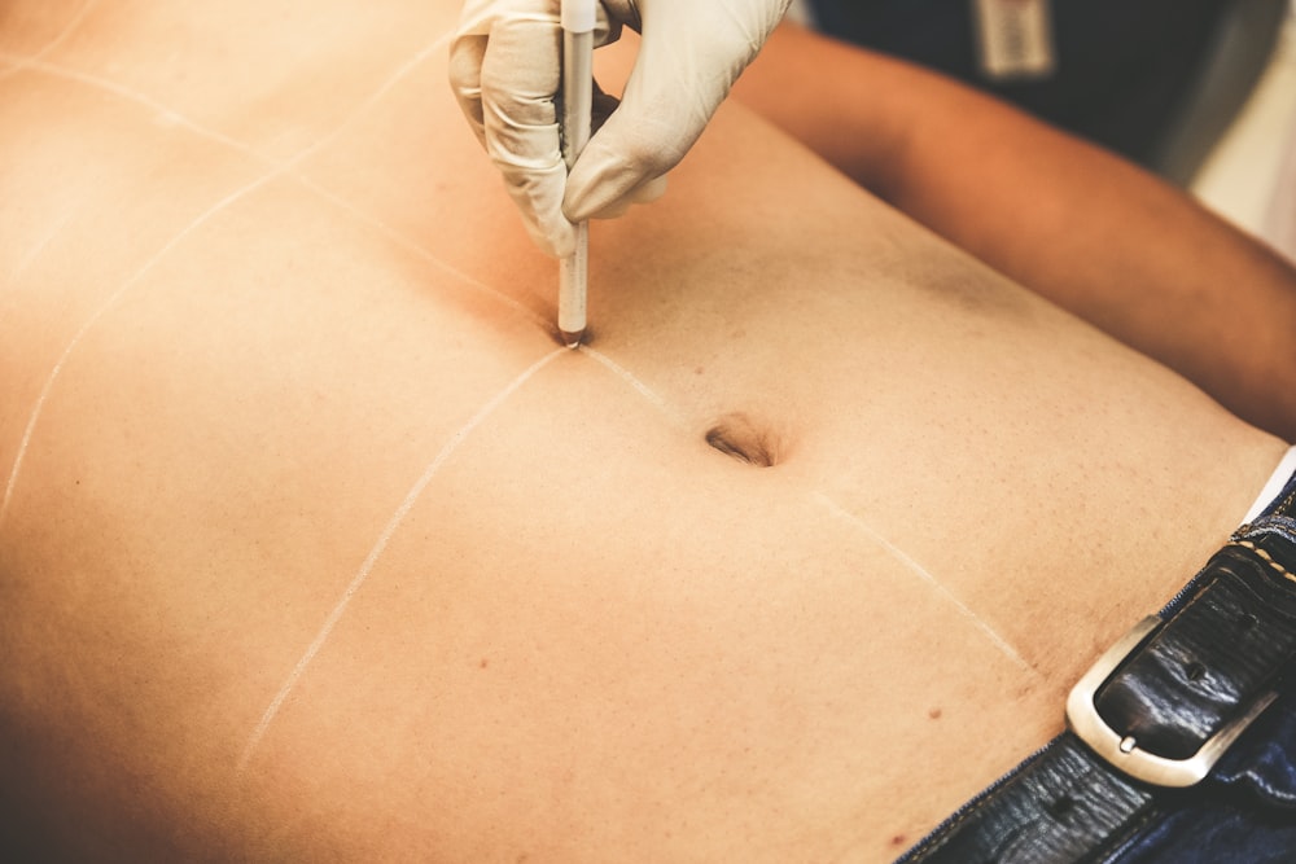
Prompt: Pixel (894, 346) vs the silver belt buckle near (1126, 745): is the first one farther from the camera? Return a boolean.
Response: True

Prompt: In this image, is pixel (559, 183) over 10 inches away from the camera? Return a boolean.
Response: True

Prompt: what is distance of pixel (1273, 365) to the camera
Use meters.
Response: Depth: 0.554 meters.

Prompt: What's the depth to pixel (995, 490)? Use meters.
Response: Roughly 0.448 meters from the viewpoint.

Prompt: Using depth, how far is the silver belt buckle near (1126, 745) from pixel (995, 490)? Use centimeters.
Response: I'd say 9.4 centimeters.

